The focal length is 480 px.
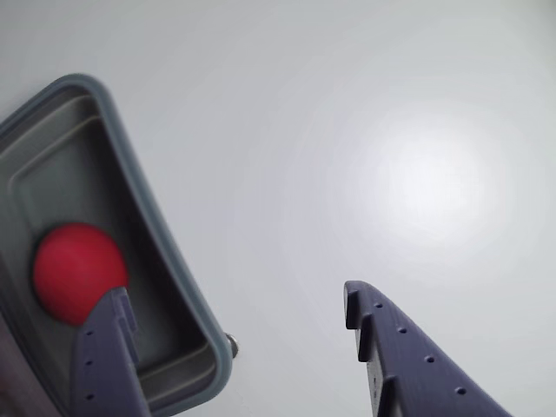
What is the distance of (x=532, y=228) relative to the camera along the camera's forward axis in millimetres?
282

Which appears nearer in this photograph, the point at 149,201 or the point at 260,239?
the point at 149,201

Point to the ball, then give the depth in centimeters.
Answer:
(77, 271), 22.2 centimeters

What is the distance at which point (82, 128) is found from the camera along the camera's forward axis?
0.25 meters

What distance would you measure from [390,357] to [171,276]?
0.451 feet

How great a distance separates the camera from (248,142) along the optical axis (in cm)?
28.6

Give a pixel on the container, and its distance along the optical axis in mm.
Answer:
[130,173], 202 mm

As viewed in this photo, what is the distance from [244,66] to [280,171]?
0.07m

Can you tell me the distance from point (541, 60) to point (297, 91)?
0.573ft

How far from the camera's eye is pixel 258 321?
11.13 inches

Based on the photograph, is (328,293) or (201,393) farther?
(328,293)

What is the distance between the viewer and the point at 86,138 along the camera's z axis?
0.845 ft

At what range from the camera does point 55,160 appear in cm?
26.0

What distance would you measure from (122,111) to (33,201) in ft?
0.28

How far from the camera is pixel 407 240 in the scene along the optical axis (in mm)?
284

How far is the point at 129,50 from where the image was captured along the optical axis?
0.940 feet

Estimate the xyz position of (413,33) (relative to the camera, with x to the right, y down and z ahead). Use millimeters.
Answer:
(66, -113, 288)

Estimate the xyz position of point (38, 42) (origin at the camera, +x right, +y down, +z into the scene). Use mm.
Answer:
(-210, -125, 284)
